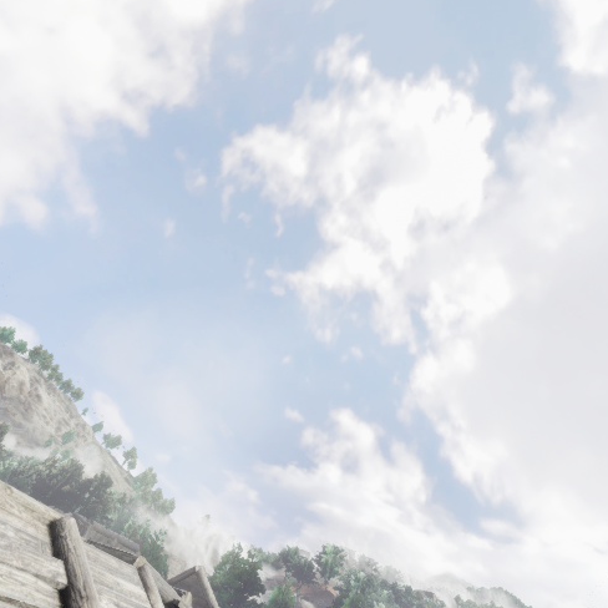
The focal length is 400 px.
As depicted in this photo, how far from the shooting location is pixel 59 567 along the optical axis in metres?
6.30

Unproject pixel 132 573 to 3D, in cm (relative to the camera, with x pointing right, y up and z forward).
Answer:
(-387, -609, 835)

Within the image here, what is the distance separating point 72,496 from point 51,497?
3.66 meters

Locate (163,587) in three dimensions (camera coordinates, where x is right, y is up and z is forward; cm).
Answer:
(-353, -711, 930)

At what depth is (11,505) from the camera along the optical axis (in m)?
6.80

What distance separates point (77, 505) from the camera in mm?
69314

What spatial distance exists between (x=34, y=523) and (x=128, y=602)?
2419mm

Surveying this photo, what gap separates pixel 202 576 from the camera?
18.0 meters

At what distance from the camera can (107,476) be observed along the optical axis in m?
73.9

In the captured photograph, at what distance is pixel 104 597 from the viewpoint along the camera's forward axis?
683 cm

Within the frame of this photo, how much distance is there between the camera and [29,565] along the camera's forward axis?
582cm

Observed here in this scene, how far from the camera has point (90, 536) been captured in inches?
950

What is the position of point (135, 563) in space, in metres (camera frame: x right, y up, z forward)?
(-4.03, -6.20, 8.84)

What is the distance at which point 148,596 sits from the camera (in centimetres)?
808
